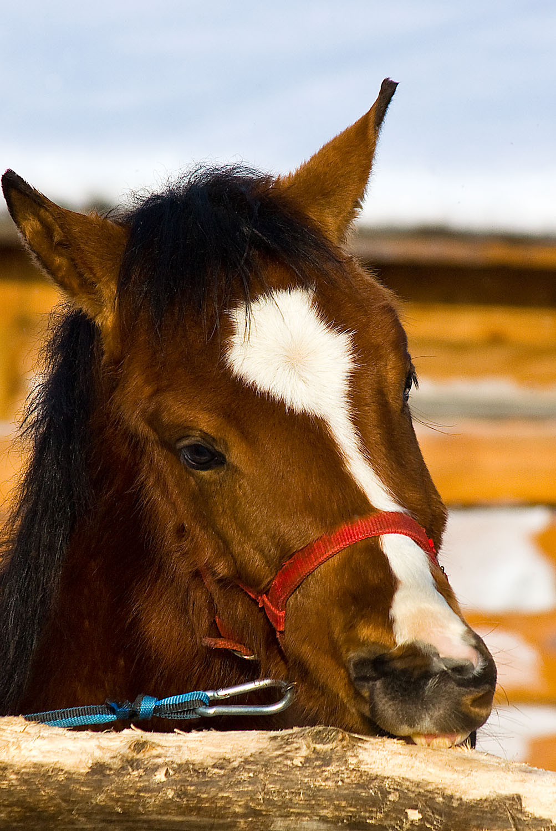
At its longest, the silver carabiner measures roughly 3.3 in.
